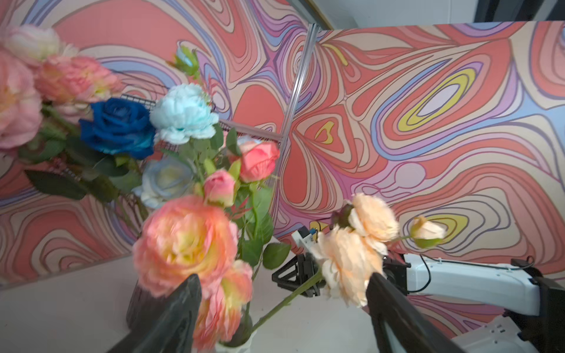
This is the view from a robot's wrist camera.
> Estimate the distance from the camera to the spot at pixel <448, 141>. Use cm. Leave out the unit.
61.8
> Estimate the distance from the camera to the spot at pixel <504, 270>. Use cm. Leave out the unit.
34.3
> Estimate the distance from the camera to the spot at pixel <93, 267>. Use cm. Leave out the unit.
55.9
